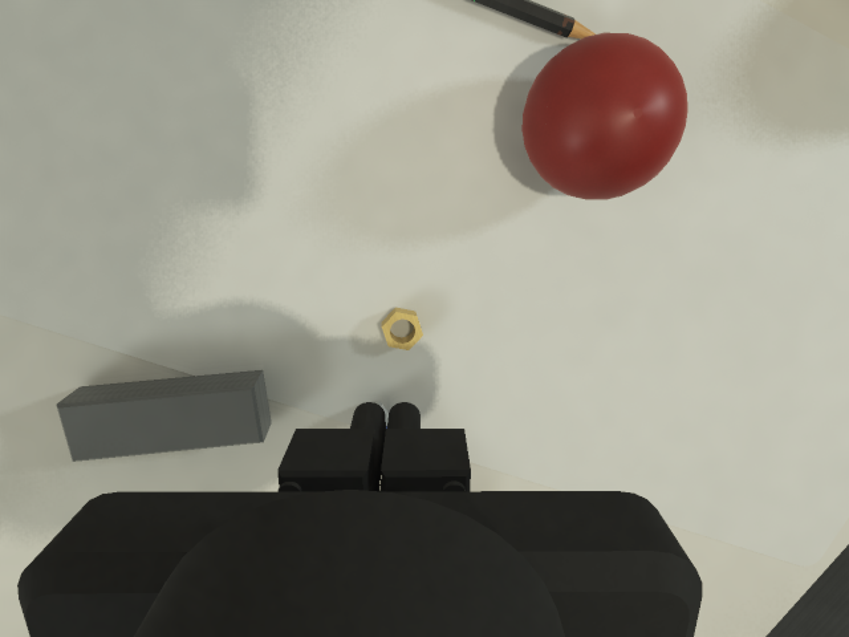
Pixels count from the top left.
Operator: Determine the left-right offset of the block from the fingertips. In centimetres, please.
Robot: 9.5 cm left
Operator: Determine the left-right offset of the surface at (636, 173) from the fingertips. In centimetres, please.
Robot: 8.3 cm right
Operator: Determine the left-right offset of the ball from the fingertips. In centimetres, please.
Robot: 6.9 cm right
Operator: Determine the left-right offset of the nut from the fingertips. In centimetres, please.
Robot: 0.4 cm right
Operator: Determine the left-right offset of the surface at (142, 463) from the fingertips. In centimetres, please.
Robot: 11.9 cm left
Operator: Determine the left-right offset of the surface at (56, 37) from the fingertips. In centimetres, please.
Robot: 12.4 cm left
